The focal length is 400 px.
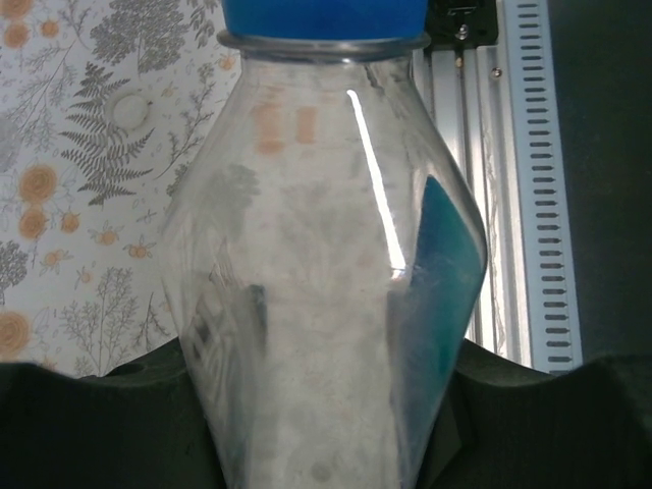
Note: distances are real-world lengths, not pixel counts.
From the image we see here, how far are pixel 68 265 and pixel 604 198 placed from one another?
49.7 centimetres

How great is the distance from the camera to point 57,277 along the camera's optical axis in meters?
0.38

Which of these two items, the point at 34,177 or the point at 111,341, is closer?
the point at 111,341

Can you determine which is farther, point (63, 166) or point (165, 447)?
point (63, 166)

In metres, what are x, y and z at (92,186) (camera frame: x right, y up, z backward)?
(-0.227, 0.058, -0.391)

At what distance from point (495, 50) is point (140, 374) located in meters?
0.42

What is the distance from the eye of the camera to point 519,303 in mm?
339

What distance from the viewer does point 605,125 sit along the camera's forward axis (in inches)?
14.16

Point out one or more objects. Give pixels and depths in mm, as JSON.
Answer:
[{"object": "held bottle", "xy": [306, 285], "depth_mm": 55}]

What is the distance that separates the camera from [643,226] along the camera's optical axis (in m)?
0.34

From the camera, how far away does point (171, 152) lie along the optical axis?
1.281 feet

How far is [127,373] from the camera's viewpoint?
0.235ft

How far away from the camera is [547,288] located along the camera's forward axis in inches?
13.37

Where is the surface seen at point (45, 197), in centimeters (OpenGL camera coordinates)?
(-27.6, 4.8, -39.4)

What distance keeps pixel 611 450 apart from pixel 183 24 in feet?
1.59

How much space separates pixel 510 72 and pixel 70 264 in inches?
18.04

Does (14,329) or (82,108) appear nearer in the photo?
(14,329)

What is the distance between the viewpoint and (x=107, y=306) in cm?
36.9
